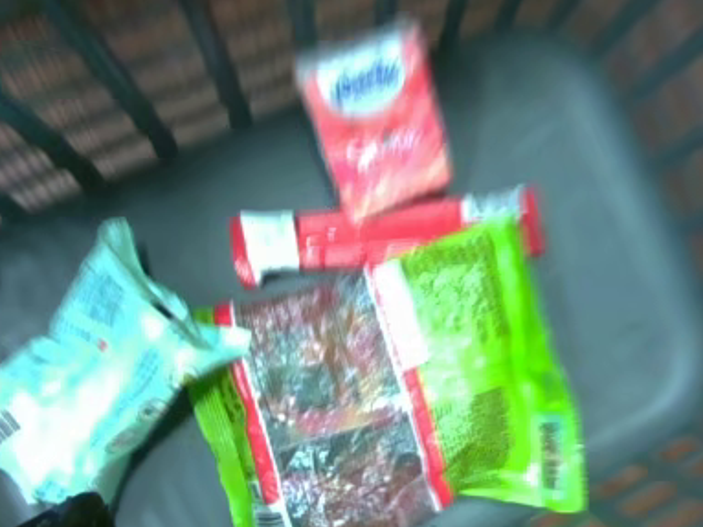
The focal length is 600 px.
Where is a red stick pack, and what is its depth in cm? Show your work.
Pixel: (279, 239)
Endpoints: (234, 252), (539, 216)
Apparent size = sqrt((539 - 234)^2 + (252 - 216)^2) = 307 px
Actual size ≈ 15.2 cm
Depth = focal length * actual size / apparent size = 600 * 15.2 / 307 = 29.7 cm
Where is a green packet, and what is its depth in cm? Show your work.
Pixel: (390, 410)
Endpoints: (220, 464), (554, 360)
Apparent size = sqrt((554 - 220)^2 + (464 - 360)^2) = 350 px
Actual size ≈ 16.4 cm
Depth = focal length * actual size / apparent size = 600 * 16.4 / 350 = 28.1 cm
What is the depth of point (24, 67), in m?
0.185
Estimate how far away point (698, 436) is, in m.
0.290
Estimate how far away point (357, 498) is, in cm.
26.5
